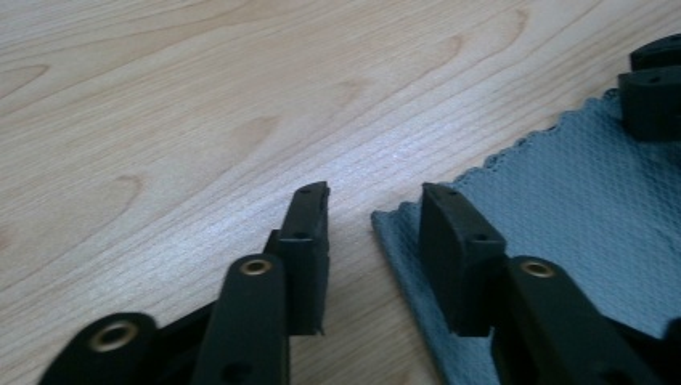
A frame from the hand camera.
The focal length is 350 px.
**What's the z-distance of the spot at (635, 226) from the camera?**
4 in

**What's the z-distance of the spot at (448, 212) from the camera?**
3 in

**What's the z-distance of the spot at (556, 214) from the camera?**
4 in

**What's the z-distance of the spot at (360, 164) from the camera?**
5 in

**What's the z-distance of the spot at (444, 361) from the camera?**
3 in

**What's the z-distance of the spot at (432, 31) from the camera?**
6 in

